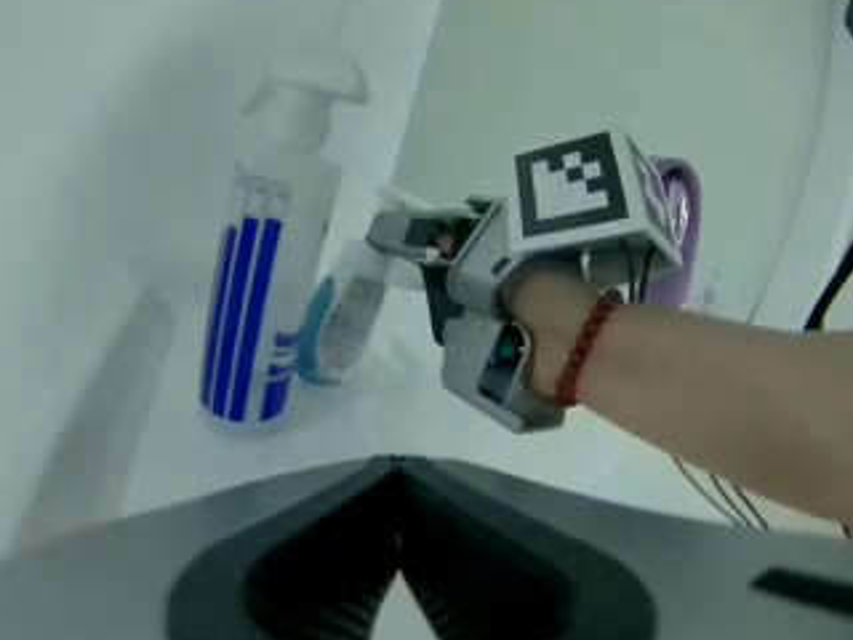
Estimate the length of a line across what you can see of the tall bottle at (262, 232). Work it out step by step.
Real span ≈ 5.4 cm
Opposite edges: (227, 223), (322, 249)
Span in the image = √((322 - 227)² + (249 - 223)²) = 98 px
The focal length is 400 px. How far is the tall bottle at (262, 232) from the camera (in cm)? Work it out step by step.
Distance = focal length × real span / span in the image = 400 × 5.4 / 98 = 22.0 cm
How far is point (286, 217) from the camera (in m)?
0.208
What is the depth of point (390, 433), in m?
0.310
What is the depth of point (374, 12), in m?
0.371
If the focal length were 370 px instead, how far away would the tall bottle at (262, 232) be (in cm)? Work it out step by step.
Distance = focal length × real span / span in the image = 370 × 5.4 / 98 = 20.4 cm
